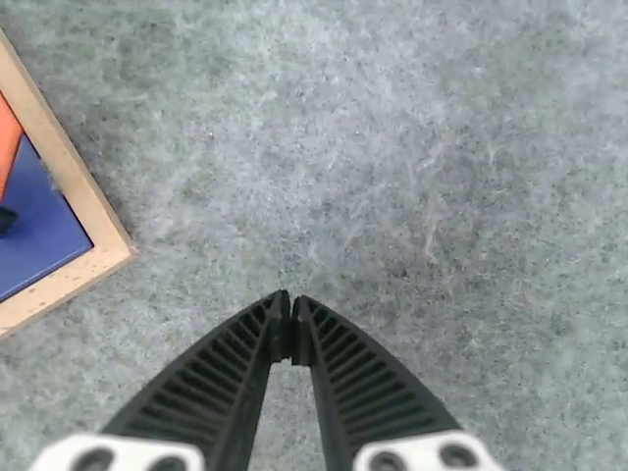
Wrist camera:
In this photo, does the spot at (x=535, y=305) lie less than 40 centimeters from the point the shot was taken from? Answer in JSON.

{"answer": true}

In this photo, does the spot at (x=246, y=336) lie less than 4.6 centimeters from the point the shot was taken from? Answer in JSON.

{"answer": false}

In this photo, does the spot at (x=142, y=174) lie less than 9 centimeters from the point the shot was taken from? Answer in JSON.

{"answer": false}

